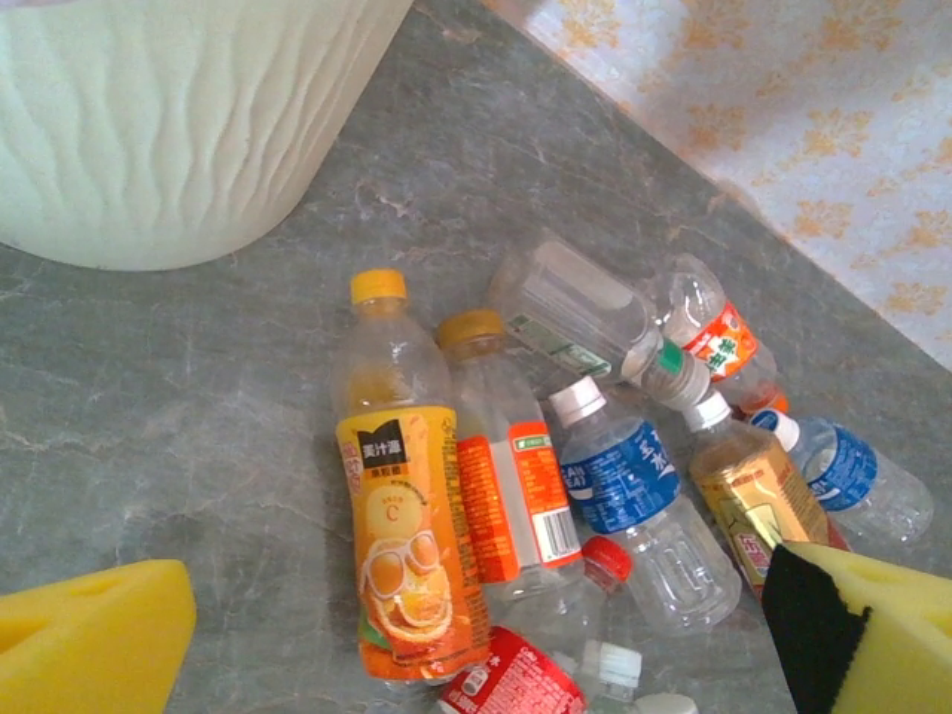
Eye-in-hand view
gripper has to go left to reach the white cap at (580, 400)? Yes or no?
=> no
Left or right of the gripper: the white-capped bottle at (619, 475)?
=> Easy: right.
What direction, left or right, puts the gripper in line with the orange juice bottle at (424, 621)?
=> I'd say left.
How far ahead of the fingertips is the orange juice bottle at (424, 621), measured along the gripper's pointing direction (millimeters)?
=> Roughly 115 millimeters ahead of the tips.
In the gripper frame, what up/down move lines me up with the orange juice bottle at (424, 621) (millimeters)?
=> You'd move 148 millimeters down.
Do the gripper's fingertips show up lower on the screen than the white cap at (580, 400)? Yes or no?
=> Yes.
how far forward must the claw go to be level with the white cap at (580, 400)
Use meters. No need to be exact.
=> About 0.24 meters along the axis.
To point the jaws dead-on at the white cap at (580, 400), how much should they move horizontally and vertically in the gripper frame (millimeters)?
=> It's 63 millimeters right and 107 millimeters down in the gripper's frame.
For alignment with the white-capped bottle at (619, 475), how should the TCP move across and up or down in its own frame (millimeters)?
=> It's 82 millimeters right and 135 millimeters down.
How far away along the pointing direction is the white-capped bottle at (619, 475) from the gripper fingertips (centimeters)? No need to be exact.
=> Roughly 21 centimeters ahead of the tips.
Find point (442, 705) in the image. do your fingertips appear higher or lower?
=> The fingertips are higher in the image.
